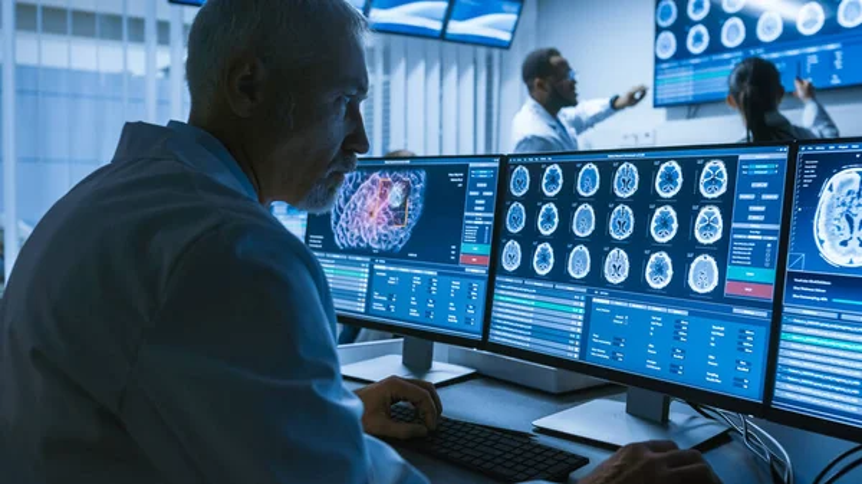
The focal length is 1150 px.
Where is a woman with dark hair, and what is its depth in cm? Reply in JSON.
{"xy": [767, 99], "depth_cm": 402.8}
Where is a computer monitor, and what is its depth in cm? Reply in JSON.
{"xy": [642, 270], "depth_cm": 201.3}
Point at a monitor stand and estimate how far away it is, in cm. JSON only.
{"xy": [632, 421], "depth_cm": 206.9}
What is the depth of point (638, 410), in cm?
209.7
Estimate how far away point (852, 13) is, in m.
4.113
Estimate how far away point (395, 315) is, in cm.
242.2
